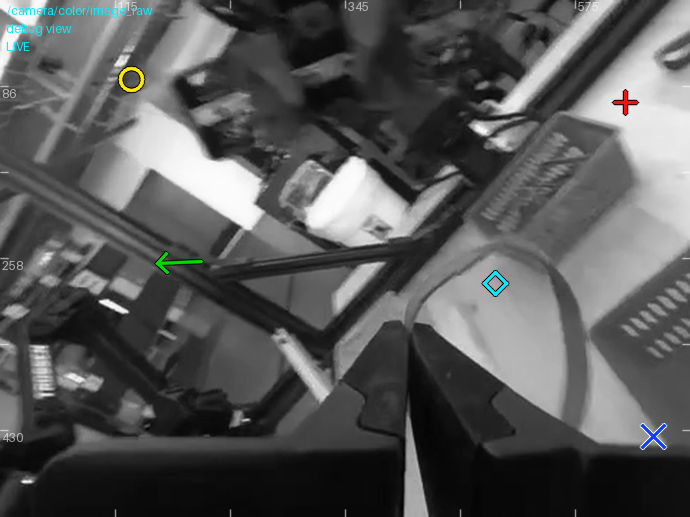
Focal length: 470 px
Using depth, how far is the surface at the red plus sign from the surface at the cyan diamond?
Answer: approximately 244 millimeters
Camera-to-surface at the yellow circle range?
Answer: approximately 4130 millimeters
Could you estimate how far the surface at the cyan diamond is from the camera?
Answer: approximately 509 millimeters
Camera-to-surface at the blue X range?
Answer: approximately 286 millimeters
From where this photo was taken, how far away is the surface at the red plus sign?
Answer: approximately 495 millimeters
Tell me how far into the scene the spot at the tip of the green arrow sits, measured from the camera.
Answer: approximately 637 millimeters
